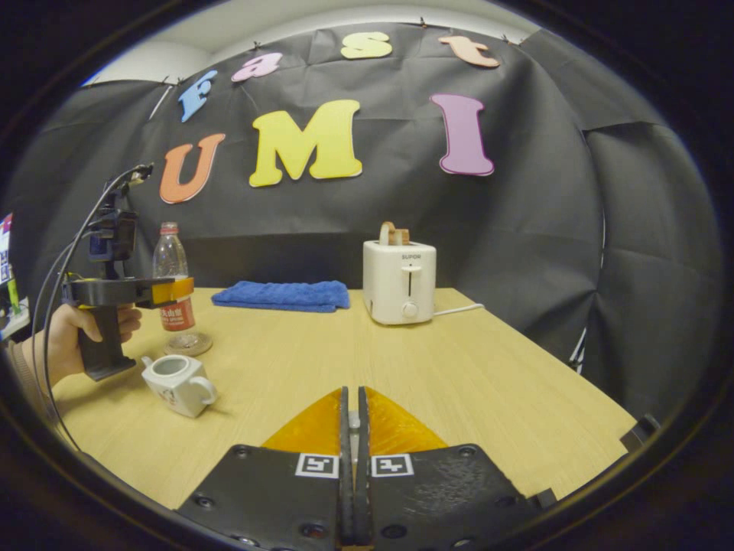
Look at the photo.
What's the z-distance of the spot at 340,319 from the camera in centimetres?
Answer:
51.0
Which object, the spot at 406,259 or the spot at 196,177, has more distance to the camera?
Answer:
spot at 196,177
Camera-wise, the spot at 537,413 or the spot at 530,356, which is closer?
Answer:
spot at 537,413
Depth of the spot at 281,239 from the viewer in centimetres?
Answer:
68.5
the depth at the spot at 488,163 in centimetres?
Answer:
54.7
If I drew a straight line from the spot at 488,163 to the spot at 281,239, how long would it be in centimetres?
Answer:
64.3
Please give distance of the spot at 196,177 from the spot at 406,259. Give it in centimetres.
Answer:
81.1
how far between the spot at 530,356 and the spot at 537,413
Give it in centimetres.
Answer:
15.4
